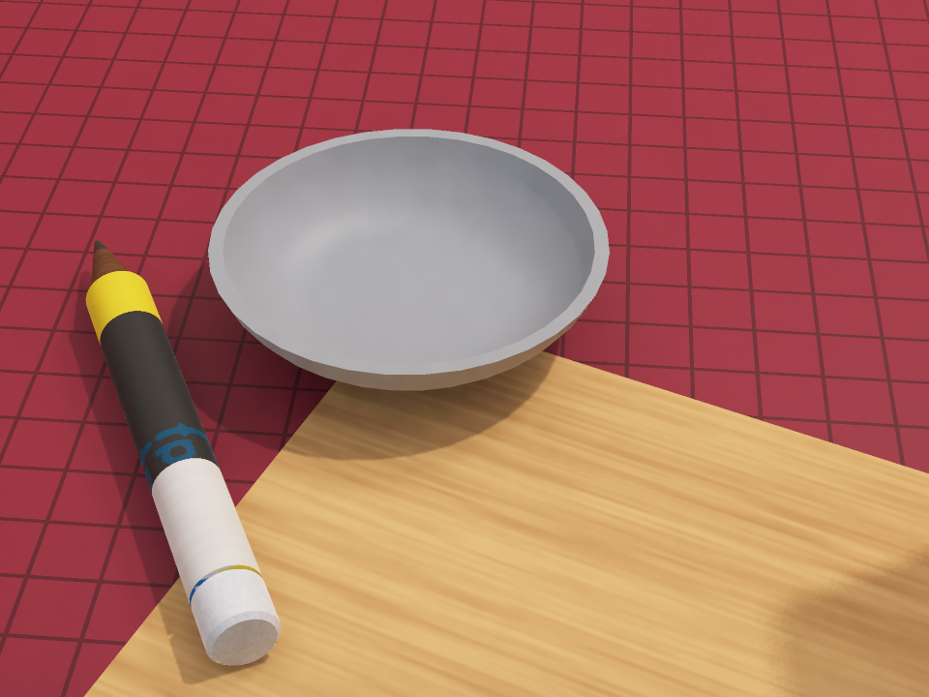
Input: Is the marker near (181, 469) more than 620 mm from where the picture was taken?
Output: Nope.
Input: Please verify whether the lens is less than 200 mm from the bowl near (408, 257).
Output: Nope.
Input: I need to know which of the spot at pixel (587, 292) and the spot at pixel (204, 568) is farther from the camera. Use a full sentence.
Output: Between the spot at pixel (587, 292) and the spot at pixel (204, 568), the more distant from the lens is the spot at pixel (587, 292).
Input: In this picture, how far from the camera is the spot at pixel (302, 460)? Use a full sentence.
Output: The estimated depth of the spot at pixel (302, 460) from the camera is 323 mm.
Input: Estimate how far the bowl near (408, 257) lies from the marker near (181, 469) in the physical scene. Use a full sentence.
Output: A straight line from the marker near (181, 469) to the bowl near (408, 257) would be 85 mm long.
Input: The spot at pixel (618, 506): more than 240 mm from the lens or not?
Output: Yep.
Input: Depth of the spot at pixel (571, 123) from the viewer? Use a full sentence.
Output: The image puts the spot at pixel (571, 123) at a depth of 413 mm.
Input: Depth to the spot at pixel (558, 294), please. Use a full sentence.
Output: The spot at pixel (558, 294) lies at roughly 347 mm from the camera.
